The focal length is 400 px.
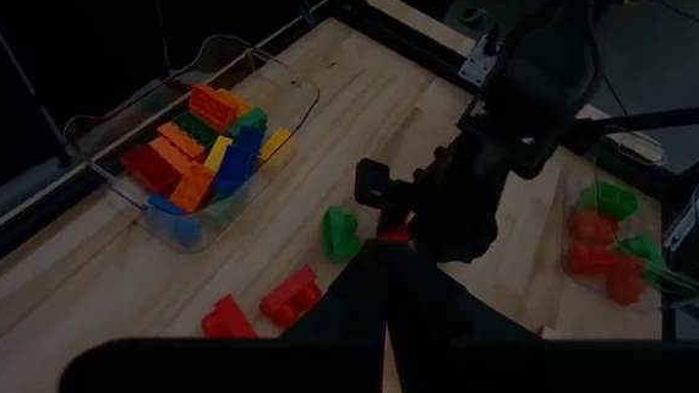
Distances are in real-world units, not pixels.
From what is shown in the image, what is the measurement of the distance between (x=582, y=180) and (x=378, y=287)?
0.77 meters

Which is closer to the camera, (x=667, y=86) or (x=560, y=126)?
(x=560, y=126)

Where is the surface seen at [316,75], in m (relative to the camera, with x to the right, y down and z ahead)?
(-0.059, -0.216, 0.704)

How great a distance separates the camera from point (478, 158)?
0.34m

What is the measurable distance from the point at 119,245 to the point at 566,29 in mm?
497

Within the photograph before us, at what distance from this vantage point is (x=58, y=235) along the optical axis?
0.43m

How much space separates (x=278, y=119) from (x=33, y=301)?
37.7 cm

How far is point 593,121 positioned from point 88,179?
0.82 meters

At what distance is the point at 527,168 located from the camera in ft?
1.14

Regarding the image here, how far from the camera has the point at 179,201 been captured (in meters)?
0.46

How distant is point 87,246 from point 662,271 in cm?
77.9

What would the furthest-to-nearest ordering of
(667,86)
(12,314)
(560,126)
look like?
(667,86), (12,314), (560,126)

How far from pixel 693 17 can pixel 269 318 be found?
5.57 m

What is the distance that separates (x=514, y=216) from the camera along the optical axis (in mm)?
624

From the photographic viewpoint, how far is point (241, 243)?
48.3 centimetres

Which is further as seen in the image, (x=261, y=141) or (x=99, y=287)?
(x=261, y=141)

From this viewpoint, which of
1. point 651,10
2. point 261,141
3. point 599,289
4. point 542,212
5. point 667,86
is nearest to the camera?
point 261,141

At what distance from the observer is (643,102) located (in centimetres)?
272.2

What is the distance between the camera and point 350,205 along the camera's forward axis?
558 millimetres

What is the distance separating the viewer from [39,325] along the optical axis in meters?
0.38

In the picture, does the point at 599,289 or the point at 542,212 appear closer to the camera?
the point at 599,289

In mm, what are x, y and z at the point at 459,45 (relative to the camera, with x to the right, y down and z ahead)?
(243, -332, 867)

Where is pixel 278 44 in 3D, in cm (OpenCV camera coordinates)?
(-12.8, -27.4, 71.1)
